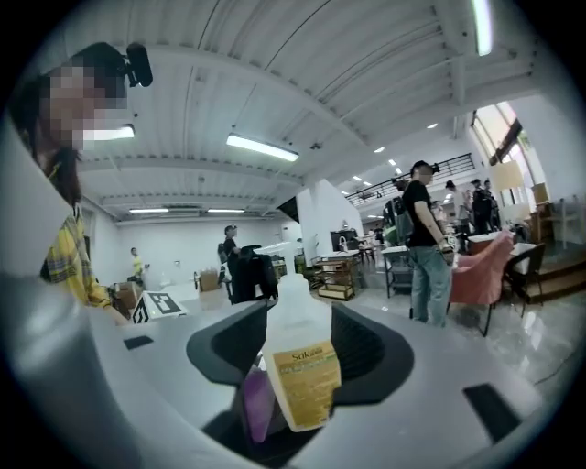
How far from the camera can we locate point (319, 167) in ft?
10.781

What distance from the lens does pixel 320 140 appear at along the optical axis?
2366 millimetres

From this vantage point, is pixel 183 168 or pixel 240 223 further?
pixel 240 223

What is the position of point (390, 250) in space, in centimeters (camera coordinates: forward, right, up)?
(203.6, 156.3, -25.2)

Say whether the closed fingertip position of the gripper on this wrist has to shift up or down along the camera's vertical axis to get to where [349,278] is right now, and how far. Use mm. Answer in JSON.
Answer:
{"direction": "down", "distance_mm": 756}

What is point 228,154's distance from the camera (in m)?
2.338

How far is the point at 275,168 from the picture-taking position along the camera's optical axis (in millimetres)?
3184

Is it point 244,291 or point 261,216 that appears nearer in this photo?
point 244,291

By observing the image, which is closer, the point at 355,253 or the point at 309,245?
the point at 355,253

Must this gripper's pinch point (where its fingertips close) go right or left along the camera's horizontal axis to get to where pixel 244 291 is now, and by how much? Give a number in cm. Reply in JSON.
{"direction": "left", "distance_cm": 65.8}

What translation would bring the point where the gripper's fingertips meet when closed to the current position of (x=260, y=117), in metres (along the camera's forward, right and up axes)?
(1.552, -0.527, 1.804)

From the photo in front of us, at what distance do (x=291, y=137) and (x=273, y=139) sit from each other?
0.335 meters

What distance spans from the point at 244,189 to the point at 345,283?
3.769m

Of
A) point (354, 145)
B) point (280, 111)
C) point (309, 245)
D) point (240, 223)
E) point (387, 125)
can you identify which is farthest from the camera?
point (240, 223)

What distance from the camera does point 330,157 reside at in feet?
9.727

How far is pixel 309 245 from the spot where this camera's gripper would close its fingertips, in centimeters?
420.0

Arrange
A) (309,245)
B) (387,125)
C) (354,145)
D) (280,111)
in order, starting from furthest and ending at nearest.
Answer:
(309,245) > (354,145) > (387,125) > (280,111)

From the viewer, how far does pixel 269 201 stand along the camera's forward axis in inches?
202.39

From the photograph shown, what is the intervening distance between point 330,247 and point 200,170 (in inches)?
135.95

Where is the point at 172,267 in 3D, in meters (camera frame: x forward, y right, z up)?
(3.827, -4.337, -1.143)

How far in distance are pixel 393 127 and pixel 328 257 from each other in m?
2.957

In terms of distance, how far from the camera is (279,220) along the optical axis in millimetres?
5974

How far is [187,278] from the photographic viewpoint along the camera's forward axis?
13.438ft

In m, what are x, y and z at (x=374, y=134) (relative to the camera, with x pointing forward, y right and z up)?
(2.155, 1.529, 1.995)

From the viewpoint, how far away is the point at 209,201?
388.3 centimetres

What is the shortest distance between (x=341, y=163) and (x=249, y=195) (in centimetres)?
315.5

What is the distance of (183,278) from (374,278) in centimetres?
580.7
